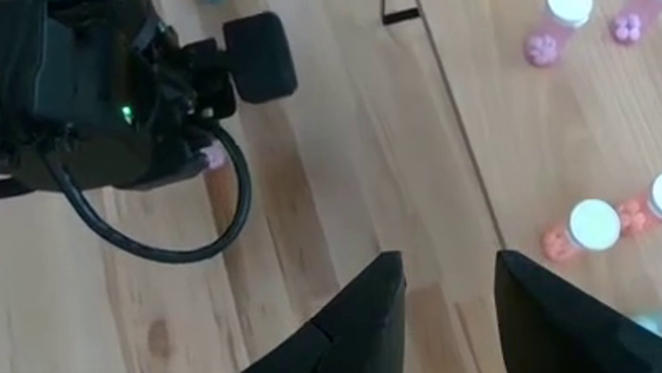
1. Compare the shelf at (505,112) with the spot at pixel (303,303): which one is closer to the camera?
shelf at (505,112)
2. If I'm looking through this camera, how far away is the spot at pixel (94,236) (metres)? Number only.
0.50
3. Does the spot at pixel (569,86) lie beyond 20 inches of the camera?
no
